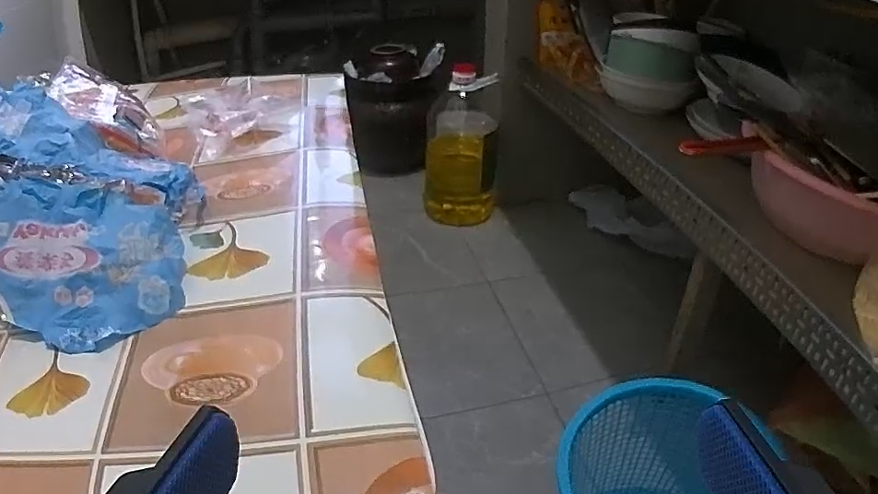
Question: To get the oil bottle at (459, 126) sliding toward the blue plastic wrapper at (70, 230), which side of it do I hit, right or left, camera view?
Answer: right

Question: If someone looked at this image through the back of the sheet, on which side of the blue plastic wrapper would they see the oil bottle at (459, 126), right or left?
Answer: left

